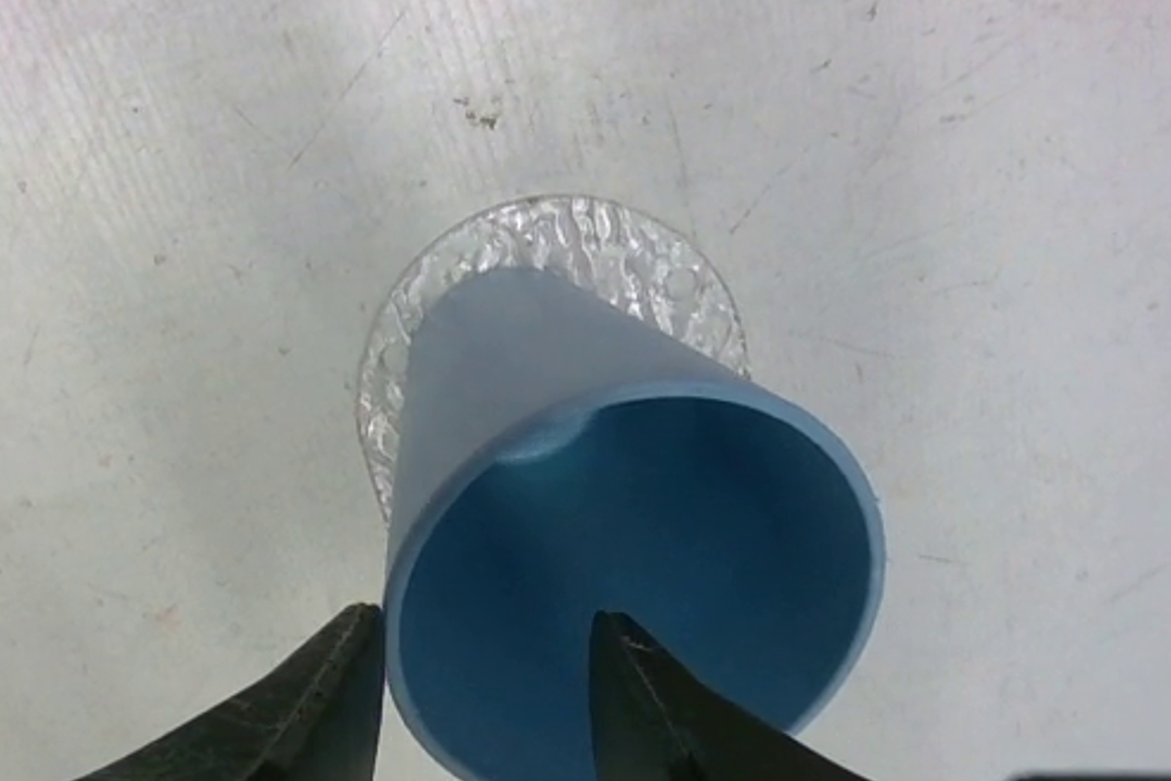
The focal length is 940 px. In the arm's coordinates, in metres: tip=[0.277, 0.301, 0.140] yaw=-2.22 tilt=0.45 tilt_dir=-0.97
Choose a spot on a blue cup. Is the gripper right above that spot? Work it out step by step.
Blue cup: at (587, 471)
Spot straight below the gripper: (419, 374)
Error right in the image ≈ 0.043 m
Error up in the image ≈ -0.020 m
Image right, in the arm's axes = (cos(yaw), sin(yaw)) = (cos(-2.22), sin(-2.22)) = (-0.605, -0.797)
Image up, in the arm's axes = (-sin(yaw), cos(yaw)) = (0.797, -0.605)
Move = error right × image right + error up × image up = 0.043 × (-0.605, -0.797) + (-0.020) × (0.797, -0.605) = (-0.042, -0.022) m
Goal = tip + move = (0.277, 0.301) + (-0.042, -0.022) = (0.235, 0.279) m
Length of the move = √((-0.042)² + (-0.022)²) = 0.047 m
Lined up (within 0.02 m)? 0.047 ≥ 0.02, so no
